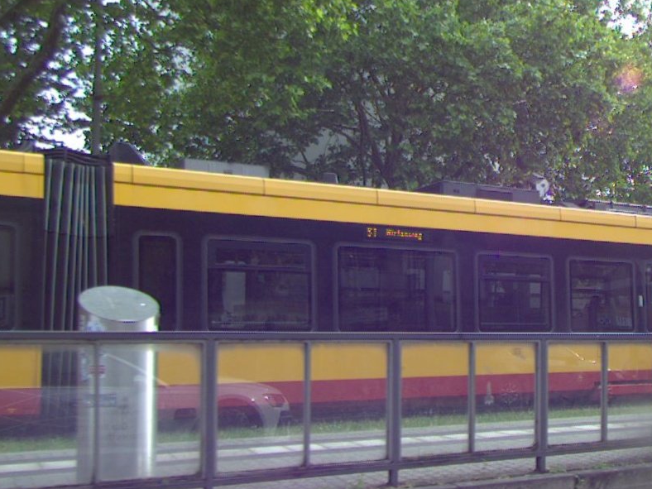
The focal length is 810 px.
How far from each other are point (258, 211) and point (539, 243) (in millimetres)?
4614

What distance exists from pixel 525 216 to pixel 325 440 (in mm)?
7658

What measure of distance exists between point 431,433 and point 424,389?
5.46 m

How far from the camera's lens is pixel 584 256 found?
52.9 ft

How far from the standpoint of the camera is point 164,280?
1255 cm

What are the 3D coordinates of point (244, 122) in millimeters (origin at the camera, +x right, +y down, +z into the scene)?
(-2619, -3846, 28170)

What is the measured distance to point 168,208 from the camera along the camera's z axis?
34.6 ft

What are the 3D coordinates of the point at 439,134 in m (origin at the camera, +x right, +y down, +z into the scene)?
(2.94, -2.70, 20.98)

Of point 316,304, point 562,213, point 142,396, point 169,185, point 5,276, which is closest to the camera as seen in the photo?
point 142,396

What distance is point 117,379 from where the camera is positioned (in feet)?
15.8

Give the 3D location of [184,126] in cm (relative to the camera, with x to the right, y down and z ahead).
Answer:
(-464, -379, 2887)

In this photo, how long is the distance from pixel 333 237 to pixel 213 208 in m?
1.67

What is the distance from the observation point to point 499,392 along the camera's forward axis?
14.1m

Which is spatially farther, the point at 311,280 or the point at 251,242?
the point at 251,242

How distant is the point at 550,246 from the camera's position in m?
12.8

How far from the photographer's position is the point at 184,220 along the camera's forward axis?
10652 mm

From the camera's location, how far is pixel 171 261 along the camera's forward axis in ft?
34.7

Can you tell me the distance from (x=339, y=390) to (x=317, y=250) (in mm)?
1906

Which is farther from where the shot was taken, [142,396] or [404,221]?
[404,221]

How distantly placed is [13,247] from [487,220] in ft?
22.4

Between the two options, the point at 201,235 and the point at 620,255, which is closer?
the point at 201,235

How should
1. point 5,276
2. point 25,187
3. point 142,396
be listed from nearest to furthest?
1. point 142,396
2. point 25,187
3. point 5,276

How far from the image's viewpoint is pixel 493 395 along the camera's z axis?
45.0 ft
